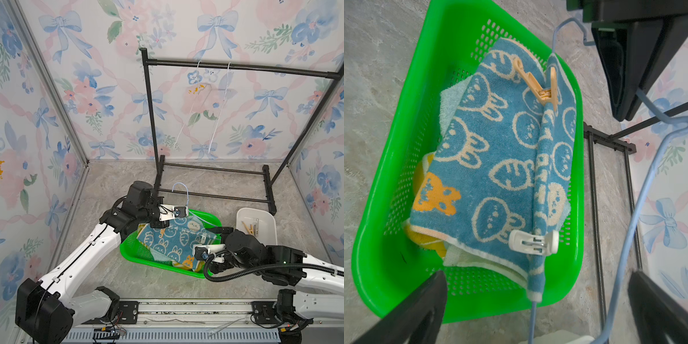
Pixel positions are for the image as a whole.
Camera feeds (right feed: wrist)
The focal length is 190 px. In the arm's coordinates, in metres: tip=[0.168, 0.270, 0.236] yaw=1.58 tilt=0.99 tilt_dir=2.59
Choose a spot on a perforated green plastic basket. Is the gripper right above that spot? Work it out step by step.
Perforated green plastic basket: at (369, 238)
Going straight down, the gripper lands at: (452, 258)
Gap right in the picture ≈ -0.074 m
Gap up in the picture ≈ 0.019 m
Picture right, in the arm's axes = (cos(yaw), sin(yaw)) = (cos(1.58), sin(1.58)) = (-0.009, 1.000)
Picture up, in the arm's axes = (-sin(yaw), cos(yaw)) = (-1.000, -0.009)
Move = gap right × picture right + gap up × picture up = -0.074 × (-0.009, 1.000) + 0.019 × (-1.000, -0.009) = (-0.018, -0.074) m
New position = tip + move = (0.168, 0.270) + (-0.018, -0.074) = (0.150, 0.196) m
Length of the move = √((-0.018)² + (-0.074)²) = 0.076 m
Lined up (within 0.02 m)? 0.076 ≥ 0.02, so no
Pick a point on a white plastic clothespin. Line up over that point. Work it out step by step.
White plastic clothespin: at (533, 242)
Going straight down, the gripper lands at: (452, 258)
Gap right in the picture ≈ 0.027 m
Gap up in the picture ≈ 0.018 m
Picture right, in the arm's axes = (cos(yaw), sin(yaw)) = (cos(1.58), sin(1.58)) = (-0.009, 1.000)
Picture up, in the arm's axes = (-sin(yaw), cos(yaw)) = (-1.000, -0.009)
Move = gap right × picture right + gap up × picture up = 0.027 × (-0.009, 1.000) + 0.018 × (-1.000, -0.009) = (-0.018, 0.027) m
New position = tip + move = (0.168, 0.270) + (-0.018, 0.027) = (0.150, 0.297) m
Length of the move = √((-0.018)² + 0.027²) = 0.032 m
Lined up already (within 0.02 m)? 0.032 ≥ 0.02, so no
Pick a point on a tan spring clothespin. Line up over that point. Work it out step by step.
Tan spring clothespin: at (540, 92)
Going straight down, the gripper lands at: (452, 258)
Gap right in the picture ≈ 0.043 m
Gap up in the picture ≈ 0.169 m
Picture right, in the arm's axes = (cos(yaw), sin(yaw)) = (cos(1.58), sin(1.58)) = (-0.009, 1.000)
Picture up, in the arm's axes = (-sin(yaw), cos(yaw)) = (-1.000, -0.009)
Move = gap right × picture right + gap up × picture up = 0.043 × (-0.009, 1.000) + 0.169 × (-1.000, -0.009) = (-0.169, 0.041) m
New position = tip + move = (0.168, 0.270) + (-0.169, 0.041) = (-0.001, 0.311) m
Length of the move = √((-0.169)² + 0.041²) = 0.174 m
Lined up already (within 0.02 m)? 0.174 ≥ 0.02, so no
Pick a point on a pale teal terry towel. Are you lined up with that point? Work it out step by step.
Pale teal terry towel: at (450, 97)
Going straight down, the gripper lands at: (452, 258)
Gap right in the picture ≈ -0.031 m
Gap up in the picture ≈ 0.178 m
Picture right, in the arm's axes = (cos(yaw), sin(yaw)) = (cos(1.58), sin(1.58)) = (-0.009, 1.000)
Picture up, in the arm's axes = (-sin(yaw), cos(yaw)) = (-1.000, -0.009)
Move = gap right × picture right + gap up × picture up = -0.031 × (-0.009, 1.000) + 0.178 × (-1.000, -0.009) = (-0.178, -0.033) m
New position = tip + move = (0.168, 0.270) + (-0.178, -0.033) = (-0.010, 0.237) m
Length of the move = √((-0.178)² + (-0.033)²) = 0.181 m
Lined up (within 0.02 m)? 0.181 ≥ 0.02, so no
